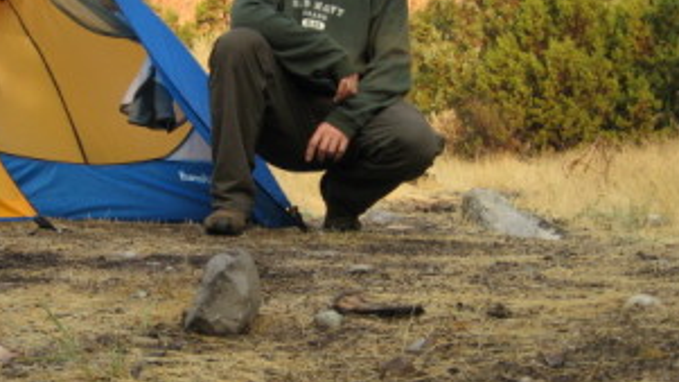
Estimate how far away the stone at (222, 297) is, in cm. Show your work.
Opposite edges: (223, 251), (223, 336)
Real size ≈ 17.0 cm
Size in pixels = 336 − 251 = 85 px
Focal length ≈ 910 px
Depth = focal length × real size ÷ size in pixels = 910 × 17.0 ÷ 85 = 182.0 cm
